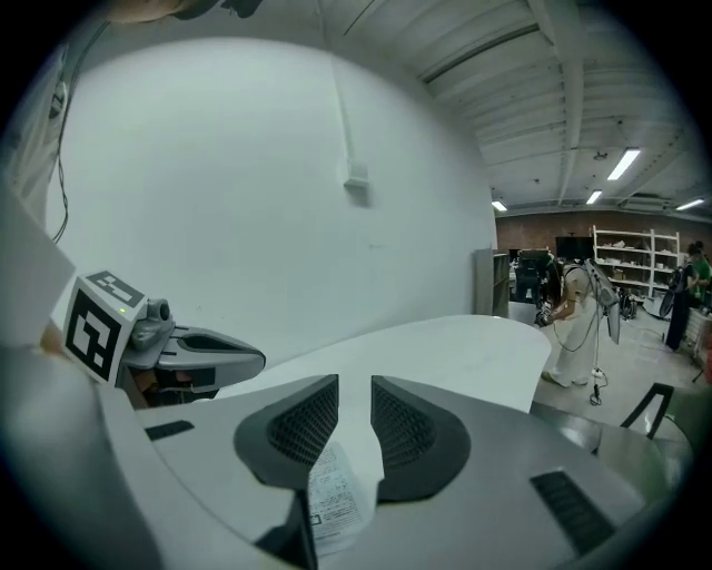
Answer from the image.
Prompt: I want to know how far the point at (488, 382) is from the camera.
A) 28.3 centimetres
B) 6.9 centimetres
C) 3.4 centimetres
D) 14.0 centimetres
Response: A

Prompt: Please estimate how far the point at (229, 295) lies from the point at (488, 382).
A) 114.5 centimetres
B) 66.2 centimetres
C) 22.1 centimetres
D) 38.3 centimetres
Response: B

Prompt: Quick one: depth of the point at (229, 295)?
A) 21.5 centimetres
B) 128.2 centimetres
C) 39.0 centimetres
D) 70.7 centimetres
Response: C

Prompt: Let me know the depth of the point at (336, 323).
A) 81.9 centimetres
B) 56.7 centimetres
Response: B

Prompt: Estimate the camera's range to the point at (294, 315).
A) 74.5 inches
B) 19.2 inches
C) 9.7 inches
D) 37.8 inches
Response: B

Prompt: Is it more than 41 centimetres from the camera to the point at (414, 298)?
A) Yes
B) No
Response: A

